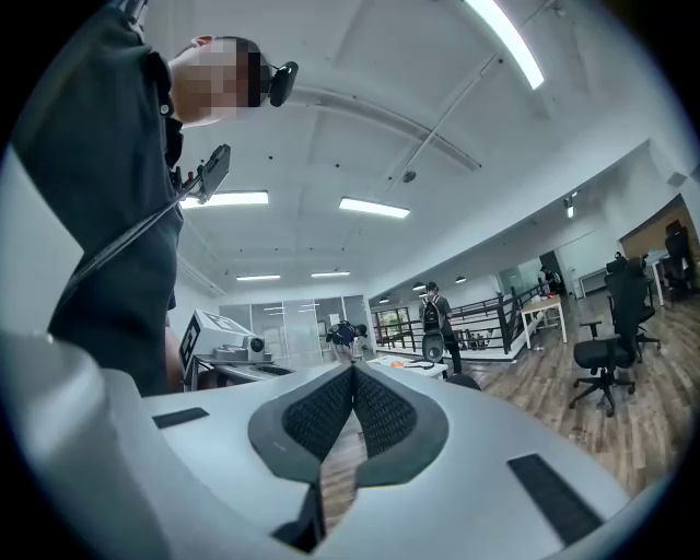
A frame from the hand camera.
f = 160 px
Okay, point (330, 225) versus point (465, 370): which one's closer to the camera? Point (465, 370)
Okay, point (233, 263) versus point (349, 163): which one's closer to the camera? Point (349, 163)
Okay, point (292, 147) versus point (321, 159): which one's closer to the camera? Point (292, 147)
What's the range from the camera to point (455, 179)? Around 2.76 m
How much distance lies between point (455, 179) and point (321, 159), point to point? Around 2.65 m
